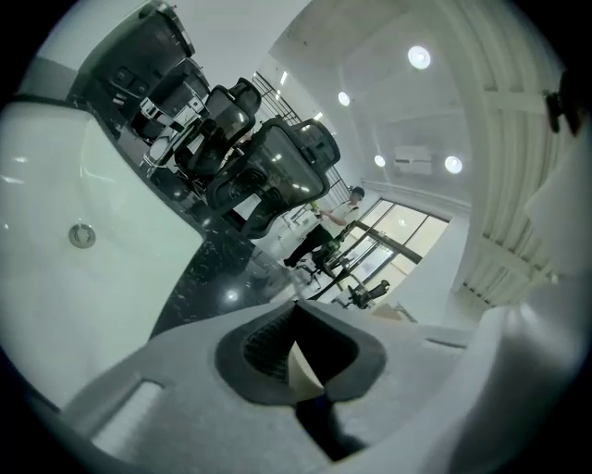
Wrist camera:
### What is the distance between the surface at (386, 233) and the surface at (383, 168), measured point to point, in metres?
About 2.737 m.

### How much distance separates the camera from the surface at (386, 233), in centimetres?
About 468.4 cm.

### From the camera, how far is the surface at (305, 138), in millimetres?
About 626 mm.

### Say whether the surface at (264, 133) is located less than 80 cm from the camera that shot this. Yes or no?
Yes.

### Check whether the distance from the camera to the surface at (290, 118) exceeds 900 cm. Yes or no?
No.

